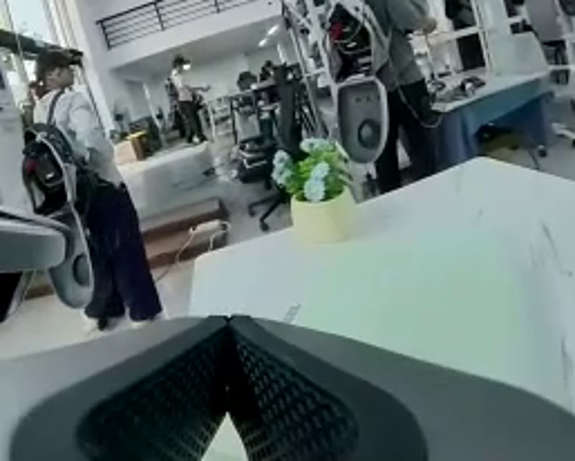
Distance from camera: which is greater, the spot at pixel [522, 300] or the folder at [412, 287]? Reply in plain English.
When the spot at pixel [522, 300] and the folder at [412, 287] are compared by camera distance, the farther is the folder at [412, 287].

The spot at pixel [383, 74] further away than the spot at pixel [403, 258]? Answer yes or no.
yes

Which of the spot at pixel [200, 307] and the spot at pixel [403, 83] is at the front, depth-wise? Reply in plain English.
The nearer to the camera, of the spot at pixel [200, 307] and the spot at pixel [403, 83], is the spot at pixel [200, 307].

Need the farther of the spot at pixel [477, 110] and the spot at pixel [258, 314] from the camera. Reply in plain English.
Between the spot at pixel [477, 110] and the spot at pixel [258, 314], the one lying at greater depth is the spot at pixel [477, 110].

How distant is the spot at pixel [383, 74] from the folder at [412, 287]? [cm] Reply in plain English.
The actual distance between the folder at [412, 287] and the spot at pixel [383, 74] is close to 150.9 centimeters.

